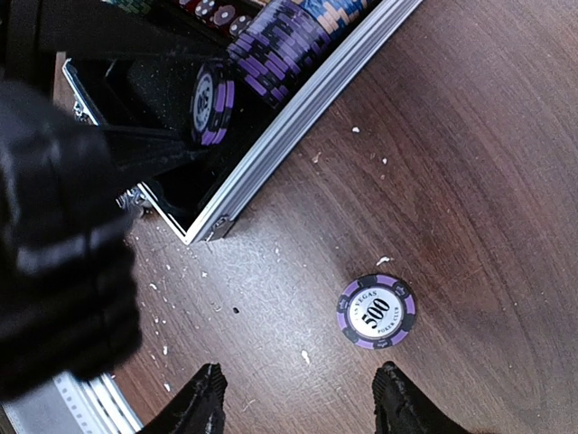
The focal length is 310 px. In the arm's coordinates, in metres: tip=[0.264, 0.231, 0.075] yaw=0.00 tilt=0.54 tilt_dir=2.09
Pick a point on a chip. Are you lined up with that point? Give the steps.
Chip: at (376, 306)
Going straight down, the gripper lands at: (333, 324)
Offset right in the picture: about 0.022 m
Offset up in the picture: about 0.011 m
Picture right, in the arm's axes = (cos(yaw), sin(yaw)) = (cos(0.00), sin(0.00)) = (1.000, 0.000)
Picture up, in the arm's axes = (-sin(yaw), cos(yaw)) = (0.000, 1.000)
Move = offset right * picture right + offset up * picture up = 0.022 * (1.000, 0.000) + 0.011 * (0.000, 1.000) = (0.022, 0.011) m
Goal = tip + move = (0.264, 0.231) + (0.022, 0.011) = (0.286, 0.242) m
Length of the move = sqrt(0.022^2 + 0.011^2) = 0.025 m
Lined up (within 0.02 m)? 0.025 >= 0.02, so no
